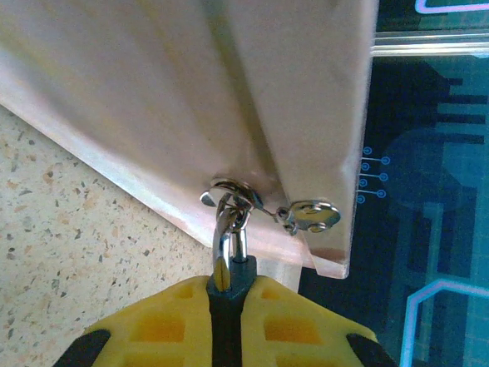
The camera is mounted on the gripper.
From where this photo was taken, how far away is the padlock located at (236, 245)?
0.087m
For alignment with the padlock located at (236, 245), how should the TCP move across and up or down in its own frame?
0.002m to the right, then 0.017m up
